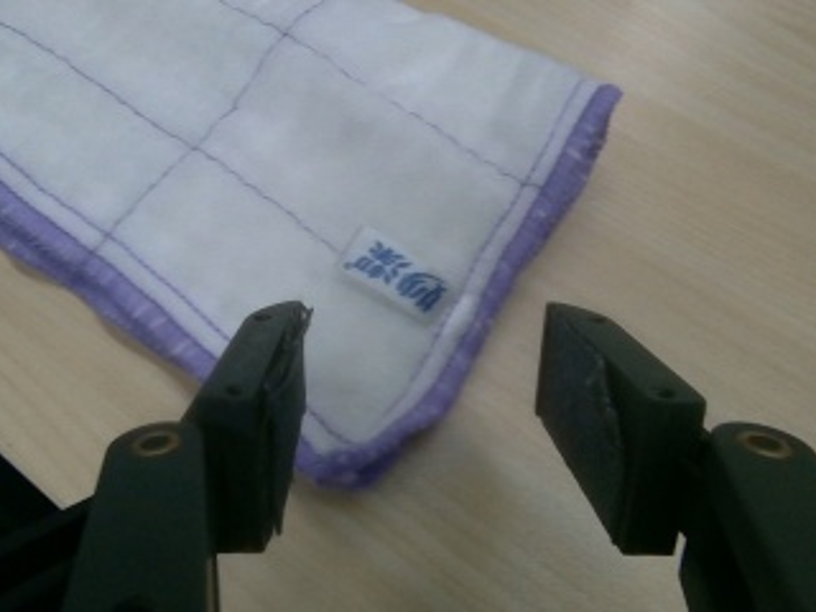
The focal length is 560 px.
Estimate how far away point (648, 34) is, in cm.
18.5
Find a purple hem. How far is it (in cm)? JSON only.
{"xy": [350, 467], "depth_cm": 12.4}
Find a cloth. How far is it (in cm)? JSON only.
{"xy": [223, 156], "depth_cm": 15.8}
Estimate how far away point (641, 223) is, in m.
0.155
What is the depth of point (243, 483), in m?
0.068
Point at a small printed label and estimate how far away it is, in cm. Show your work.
Position in the image: (381, 263)
Opposite edges: (351, 247), (445, 302)
Size in the image = √((445 − 351)² + (302 − 247)²) = 109 px
Real size ≈ 2.9 cm
Distance from the camera = focal length × real size ÷ size in the image = 560 × 2.9 ÷ 109 = 14.9 cm
